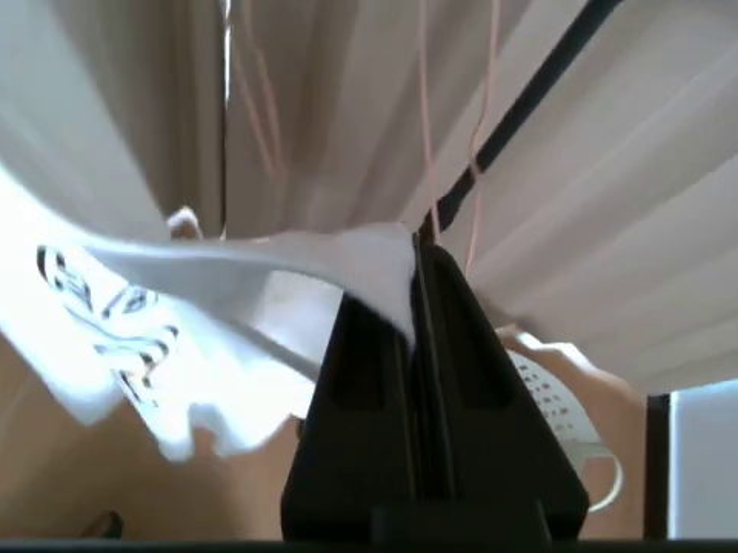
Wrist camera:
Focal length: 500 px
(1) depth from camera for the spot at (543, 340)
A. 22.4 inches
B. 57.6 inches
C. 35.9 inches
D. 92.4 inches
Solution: B
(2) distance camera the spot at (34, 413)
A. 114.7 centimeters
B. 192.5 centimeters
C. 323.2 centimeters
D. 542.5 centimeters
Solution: A
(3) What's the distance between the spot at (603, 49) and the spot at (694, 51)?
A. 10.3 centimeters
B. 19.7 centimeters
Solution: A
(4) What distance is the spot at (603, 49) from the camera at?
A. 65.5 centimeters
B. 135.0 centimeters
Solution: A
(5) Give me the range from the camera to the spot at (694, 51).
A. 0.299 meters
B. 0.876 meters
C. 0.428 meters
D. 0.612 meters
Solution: D
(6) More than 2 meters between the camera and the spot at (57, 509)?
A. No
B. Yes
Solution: A
